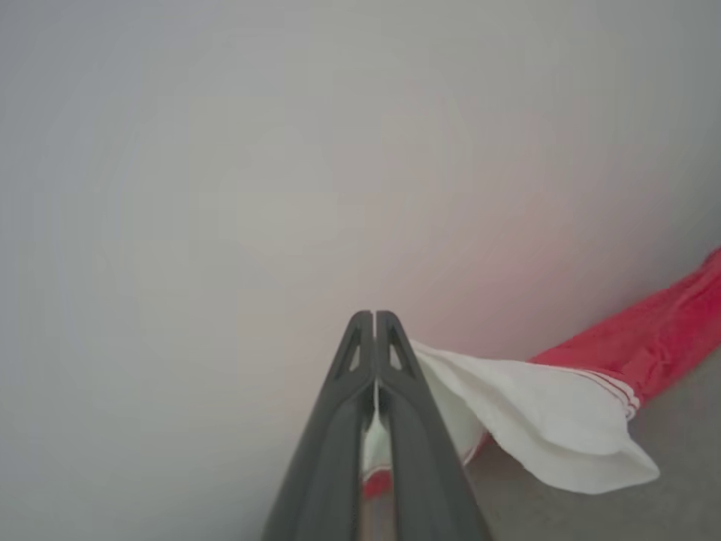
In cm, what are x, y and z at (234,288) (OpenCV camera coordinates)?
(-7.5, 1.1, 22.4)

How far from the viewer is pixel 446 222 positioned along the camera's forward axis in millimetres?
243

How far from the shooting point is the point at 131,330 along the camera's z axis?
227 mm

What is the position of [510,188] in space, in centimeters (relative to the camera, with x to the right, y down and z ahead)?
(10.4, -5.6, 24.8)

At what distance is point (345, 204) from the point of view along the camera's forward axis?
0.221 meters

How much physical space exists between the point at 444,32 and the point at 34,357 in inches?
13.65

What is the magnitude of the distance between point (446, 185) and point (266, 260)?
0.392 feet

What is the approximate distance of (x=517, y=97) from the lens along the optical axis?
0.708 ft

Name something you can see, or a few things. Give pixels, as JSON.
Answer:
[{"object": "white sleeve", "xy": [554, 429]}, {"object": "garment", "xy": [710, 300]}, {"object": "plain pale backdrop", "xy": [163, 187]}]

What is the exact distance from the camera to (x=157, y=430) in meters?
0.244

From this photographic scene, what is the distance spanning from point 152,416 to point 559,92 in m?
0.329

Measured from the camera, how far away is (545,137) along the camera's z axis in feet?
0.779

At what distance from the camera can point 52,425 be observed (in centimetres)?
23.7

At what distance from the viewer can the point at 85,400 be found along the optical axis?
0.229 metres

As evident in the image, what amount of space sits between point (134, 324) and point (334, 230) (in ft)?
0.436
